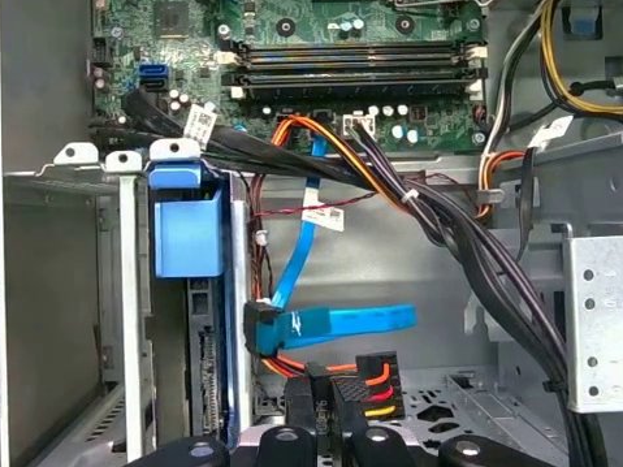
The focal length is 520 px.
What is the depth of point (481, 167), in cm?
31.2
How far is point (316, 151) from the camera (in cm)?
28.4
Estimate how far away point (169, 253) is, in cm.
17.9
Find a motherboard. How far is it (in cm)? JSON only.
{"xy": [245, 1], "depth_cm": 32.5}
